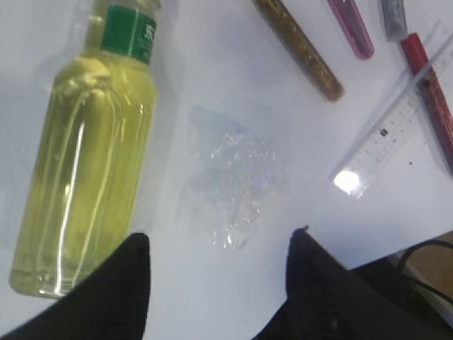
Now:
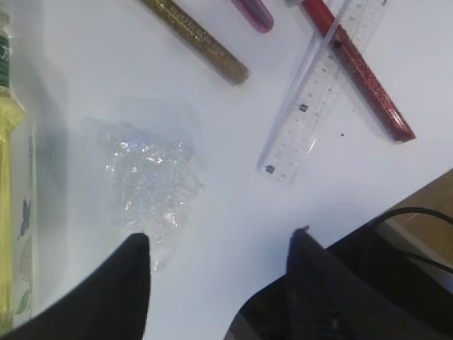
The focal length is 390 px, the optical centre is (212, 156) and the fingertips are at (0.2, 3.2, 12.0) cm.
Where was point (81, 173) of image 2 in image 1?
[180, 152]
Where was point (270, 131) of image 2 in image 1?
[349, 148]
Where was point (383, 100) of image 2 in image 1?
out of view
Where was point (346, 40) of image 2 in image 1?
[434, 82]
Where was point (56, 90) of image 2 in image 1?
[175, 77]
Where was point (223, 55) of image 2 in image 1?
[326, 73]
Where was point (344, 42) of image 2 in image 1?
[432, 83]
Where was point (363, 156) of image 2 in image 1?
[425, 186]
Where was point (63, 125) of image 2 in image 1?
[175, 108]
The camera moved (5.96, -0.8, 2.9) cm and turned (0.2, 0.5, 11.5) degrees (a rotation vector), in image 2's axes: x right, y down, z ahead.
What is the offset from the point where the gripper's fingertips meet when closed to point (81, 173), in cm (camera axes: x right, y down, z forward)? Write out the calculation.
In image 1: (180, 152)
Lens distortion: small
With the camera's turn undone = (180, 152) rotated by (-0.2, -0.5, -11.5) degrees = (177, 160)
Parallax in x = 177 - 81 = 96 px
Pixels from centre = 177 - 212 = -35 px
Depth = (focal length * move right - pixels from centre * move ahead) / parallax = (390 * 5.96 - (-35) * 2.9) / 96 = (2324.4 - (-101.5)) / 96 = 2425.9 / 96 = 25.3 cm
Right of the camera = (x - centre x) * depth / focal length = (81 - 212) * 25.3 / 390 = -8.5 cm
Down from the camera = (y - centre y) * depth / focal length = (173 - 156) * 25.3 / 390 = 1.1 cm
Offset = (right, down, depth) - fingertips = (-8.5, 1.1, 25.3) - (0.2, 3.2, 12.0) = (-8.7, -2.1, 13.3) cm
Between the fingers? no
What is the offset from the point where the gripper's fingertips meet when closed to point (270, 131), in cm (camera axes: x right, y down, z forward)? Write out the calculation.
In image 1: (349, 148)
Lens distortion: small
With the camera's turn undone = (349, 148) rotated by (-0.2, -0.5, -11.5) degrees = (341, 123)
Parallax in x = 341 - 270 = 71 px
Pixels from centre = 341 - 212 = 129 px
Depth = (focal length * move right - pixels from centre * move ahead) / parallax = (390 * 5.96 - 129 * 2.9) / 71 = (2324.4 - 374.1) / 71 = 1950.3 / 71 = 27.5 cm
Right of the camera = (x - centre x) * depth / focal length = (270 - 212) * 27.5 / 390 = 4.1 cm
Down from the camera = (y - centre y) * depth / focal length = (131 - 156) * 27.5 / 390 = -1.8 cm
Offset = (right, down, depth) - fingertips = (4.1, -1.8, 27.5) - (0.2, 3.2, 12.0) = (3.9, -5.0, 15.5) cm
Between the fingers? no
